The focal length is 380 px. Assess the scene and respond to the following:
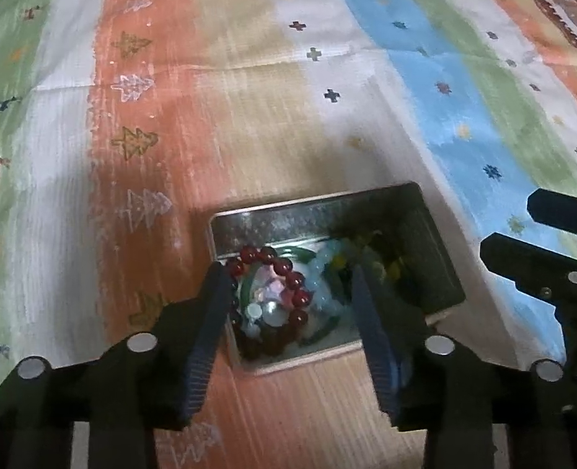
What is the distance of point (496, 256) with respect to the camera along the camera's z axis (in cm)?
14.4

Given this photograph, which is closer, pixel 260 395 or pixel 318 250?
pixel 260 395

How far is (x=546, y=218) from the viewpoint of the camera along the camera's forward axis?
160 mm

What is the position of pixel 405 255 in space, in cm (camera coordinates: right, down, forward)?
(8.5, 1.7, 27.1)

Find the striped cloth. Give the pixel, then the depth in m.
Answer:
(191, 69), 0.335 m

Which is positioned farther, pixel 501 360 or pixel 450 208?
pixel 450 208

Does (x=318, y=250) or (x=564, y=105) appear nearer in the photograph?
(x=318, y=250)

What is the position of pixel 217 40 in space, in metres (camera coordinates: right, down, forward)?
(-0.076, -0.202, 0.358)

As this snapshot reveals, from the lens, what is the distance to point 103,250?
245mm

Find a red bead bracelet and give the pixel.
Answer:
(277, 261)

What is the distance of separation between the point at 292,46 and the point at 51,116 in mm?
254

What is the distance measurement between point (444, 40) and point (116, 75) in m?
0.402

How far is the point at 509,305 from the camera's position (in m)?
0.282

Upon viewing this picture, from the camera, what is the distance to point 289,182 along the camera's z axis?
0.304 metres

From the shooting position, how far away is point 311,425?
0.225 meters

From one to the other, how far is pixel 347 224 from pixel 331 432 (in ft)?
0.475

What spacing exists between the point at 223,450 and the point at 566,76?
68.2 centimetres

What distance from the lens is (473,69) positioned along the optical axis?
41.0cm

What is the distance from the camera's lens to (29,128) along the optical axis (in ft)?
0.902

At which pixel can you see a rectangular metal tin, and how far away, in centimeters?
(434, 261), 23.8 centimeters
